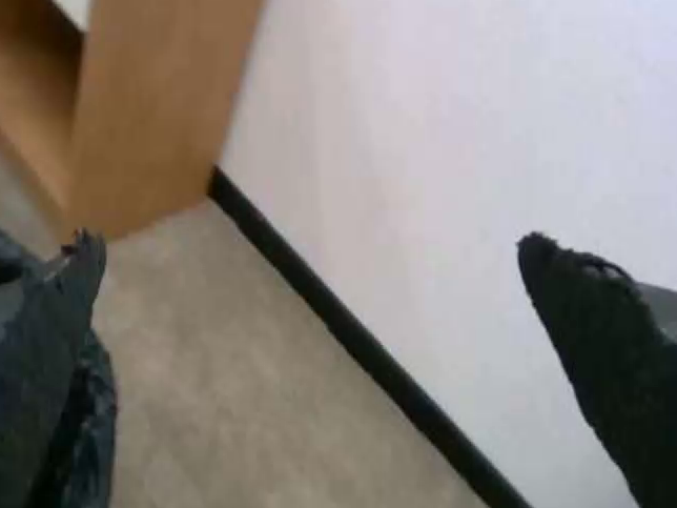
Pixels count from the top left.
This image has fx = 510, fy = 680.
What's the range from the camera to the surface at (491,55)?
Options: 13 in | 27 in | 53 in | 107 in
27 in
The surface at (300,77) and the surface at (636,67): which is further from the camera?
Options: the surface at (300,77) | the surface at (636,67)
the surface at (300,77)
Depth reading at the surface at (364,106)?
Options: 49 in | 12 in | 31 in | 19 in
31 in
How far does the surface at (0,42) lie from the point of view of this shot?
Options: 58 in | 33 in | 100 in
33 in
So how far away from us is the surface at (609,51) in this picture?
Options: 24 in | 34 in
24 in
